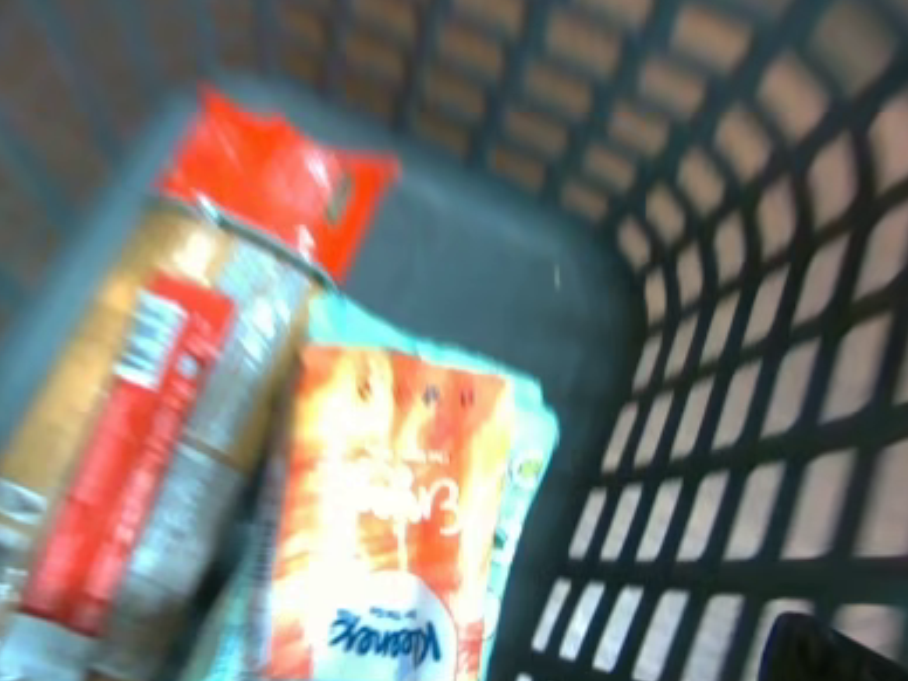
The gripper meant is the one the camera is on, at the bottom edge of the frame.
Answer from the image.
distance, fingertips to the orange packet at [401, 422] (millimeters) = 85
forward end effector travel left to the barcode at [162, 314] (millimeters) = 185
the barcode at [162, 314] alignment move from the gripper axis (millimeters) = 66 to the left, 25 down
